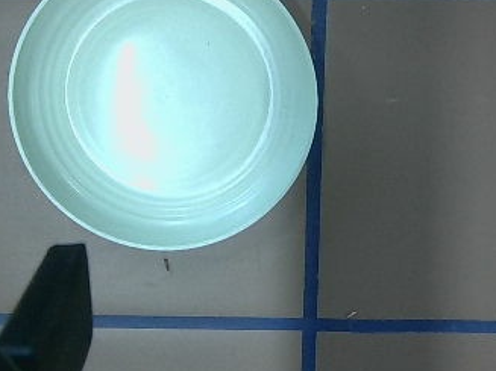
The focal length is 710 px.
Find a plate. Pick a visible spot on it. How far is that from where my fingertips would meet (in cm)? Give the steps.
Where the fingertips would meet: pixel (301, 258), depth ≈ 15.9 cm
Plate: pixel (163, 74), depth ≈ 46.7 cm
Ahead = object depth − fingertip depth = 46.7 − 15.9 = 30.8 cm
Right of the fingertips ≈ -6.9 cm
Down from the fingertips ≈ -4.7 cm
Total distance = √(ahead² + right² + down²) = √(30.8² + (-6.9)² + (-4.7)²) = 31.9 cm
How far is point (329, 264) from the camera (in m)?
0.49
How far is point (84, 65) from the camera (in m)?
0.47
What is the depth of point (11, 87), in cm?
44.9
